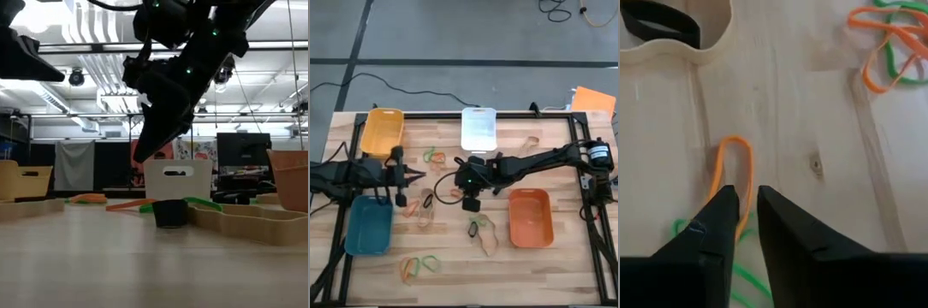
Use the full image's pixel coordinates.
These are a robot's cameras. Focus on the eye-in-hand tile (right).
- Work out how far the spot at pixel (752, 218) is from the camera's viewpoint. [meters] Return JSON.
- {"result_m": 0.17}
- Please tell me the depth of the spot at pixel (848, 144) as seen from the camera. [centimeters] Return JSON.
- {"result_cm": 20}
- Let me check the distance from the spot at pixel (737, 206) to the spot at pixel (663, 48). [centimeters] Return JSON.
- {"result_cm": 14}
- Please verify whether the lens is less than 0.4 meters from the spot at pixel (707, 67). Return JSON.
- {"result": true}
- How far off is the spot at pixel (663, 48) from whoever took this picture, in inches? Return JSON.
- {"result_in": 7}
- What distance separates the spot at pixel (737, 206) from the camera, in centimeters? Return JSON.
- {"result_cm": 9}
